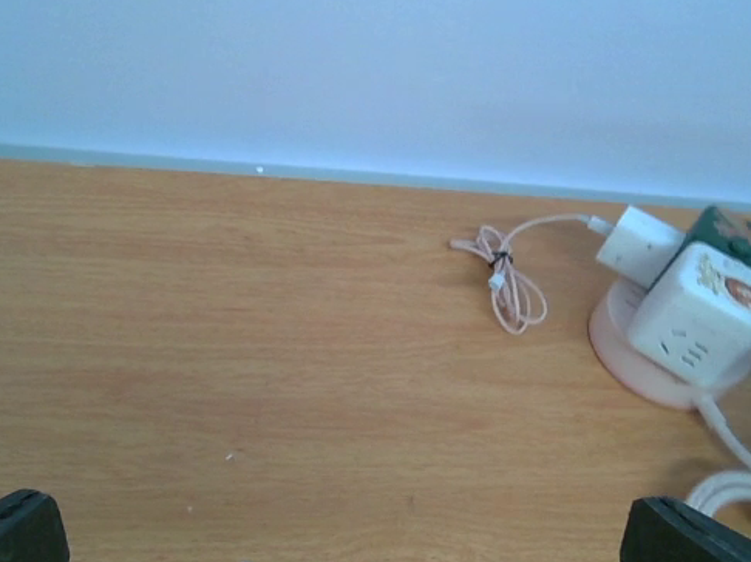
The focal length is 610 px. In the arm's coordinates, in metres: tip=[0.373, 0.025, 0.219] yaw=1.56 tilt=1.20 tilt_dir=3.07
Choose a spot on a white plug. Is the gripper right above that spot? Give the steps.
White plug: at (711, 304)
Going straight down, the gripper lands: below the image
Offset right in the image ≈ 0.221 m
Offset up in the image ≈ 0.193 m
Image right, in the arm's axes = (cos(yaw), sin(yaw)) = (cos(1.56), sin(1.56)) = (0.011, 1.000)
Image up, in the arm's axes = (-sin(yaw), cos(yaw)) = (-1.000, 0.011)
Move = offset right · image right + offset up · image up = 0.221 · (0.011, 1.000) + 0.193 · (-1.000, 0.011) = (-0.191, 0.223) m
Goal = tip + move = (0.373, 0.025) + (-0.191, 0.223) = (0.182, 0.248) m
Distance to move = √((-0.191)² + 0.223²) = 0.294 m
Lined up (within 0.02 m)? 0.294 ≥ 0.02, so no
